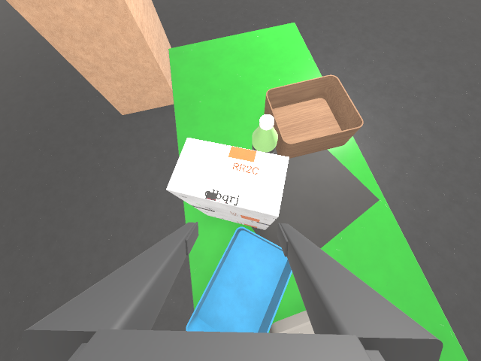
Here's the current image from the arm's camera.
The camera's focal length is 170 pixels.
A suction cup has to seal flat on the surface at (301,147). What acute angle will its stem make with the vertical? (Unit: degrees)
90°.
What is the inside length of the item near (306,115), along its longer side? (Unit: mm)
215 mm.
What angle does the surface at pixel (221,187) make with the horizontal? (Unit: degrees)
0°.
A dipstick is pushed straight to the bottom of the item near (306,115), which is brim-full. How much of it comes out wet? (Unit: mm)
85 mm.
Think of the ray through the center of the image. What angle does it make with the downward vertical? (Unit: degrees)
20°.
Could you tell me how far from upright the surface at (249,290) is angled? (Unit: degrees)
90°.
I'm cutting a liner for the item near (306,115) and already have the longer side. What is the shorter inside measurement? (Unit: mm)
189 mm.
